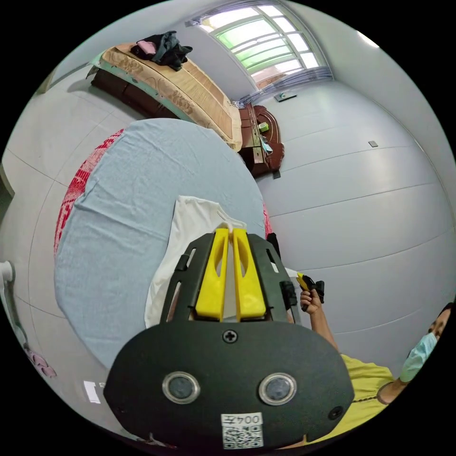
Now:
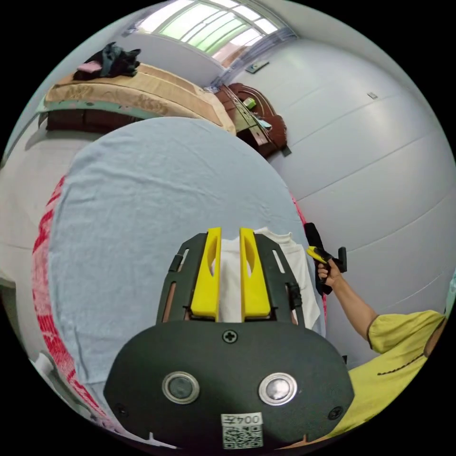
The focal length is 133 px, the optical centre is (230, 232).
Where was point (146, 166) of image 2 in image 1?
[161, 143]
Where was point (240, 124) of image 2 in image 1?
[247, 141]
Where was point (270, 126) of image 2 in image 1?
[271, 151]
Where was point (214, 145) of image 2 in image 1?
[207, 147]
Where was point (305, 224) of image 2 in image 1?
[268, 234]
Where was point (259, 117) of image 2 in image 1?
[266, 141]
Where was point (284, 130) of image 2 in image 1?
[281, 157]
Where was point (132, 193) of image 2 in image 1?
[150, 152]
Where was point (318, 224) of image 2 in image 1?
[284, 240]
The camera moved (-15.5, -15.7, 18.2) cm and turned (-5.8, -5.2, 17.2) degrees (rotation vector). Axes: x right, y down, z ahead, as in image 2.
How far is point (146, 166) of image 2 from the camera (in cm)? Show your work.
Match in image 1: (161, 143)
Lens distortion: too large to triangulate
Depth by eye ≈ 20.4 cm
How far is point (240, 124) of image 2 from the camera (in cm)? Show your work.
Match in image 1: (247, 141)
Lens distortion: too large to triangulate
Depth by eye ≈ 134.5 cm
